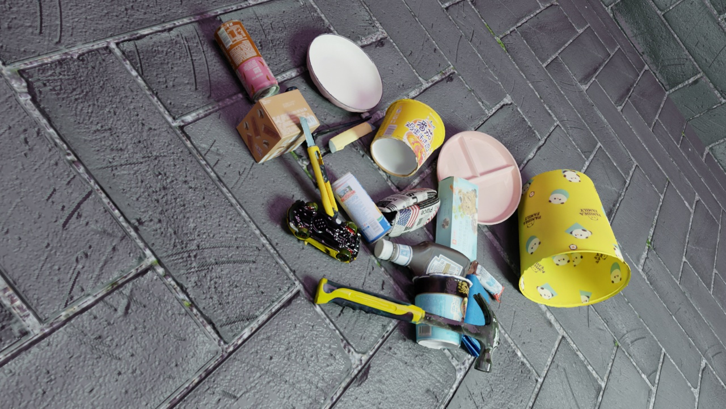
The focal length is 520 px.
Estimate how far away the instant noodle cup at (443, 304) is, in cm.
95.7
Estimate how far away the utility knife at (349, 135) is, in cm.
107.1
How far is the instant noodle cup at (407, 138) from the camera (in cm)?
107.8
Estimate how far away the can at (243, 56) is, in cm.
95.4
